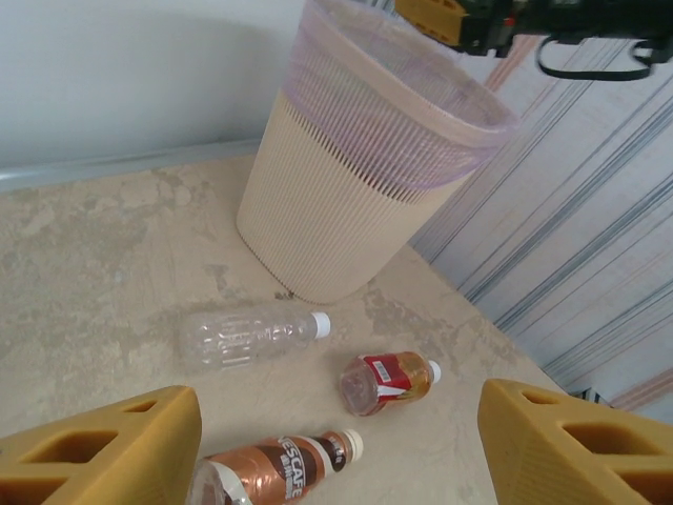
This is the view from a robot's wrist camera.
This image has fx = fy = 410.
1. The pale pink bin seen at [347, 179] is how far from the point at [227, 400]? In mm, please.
250
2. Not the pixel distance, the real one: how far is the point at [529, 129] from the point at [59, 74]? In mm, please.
682
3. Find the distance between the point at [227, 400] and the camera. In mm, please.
404
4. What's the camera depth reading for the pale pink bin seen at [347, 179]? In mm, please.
416
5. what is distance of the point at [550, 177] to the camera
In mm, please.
668
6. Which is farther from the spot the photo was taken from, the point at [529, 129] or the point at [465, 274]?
point at [465, 274]
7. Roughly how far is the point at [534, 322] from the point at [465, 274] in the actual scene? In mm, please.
150
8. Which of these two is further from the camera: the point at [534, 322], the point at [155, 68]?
point at [534, 322]
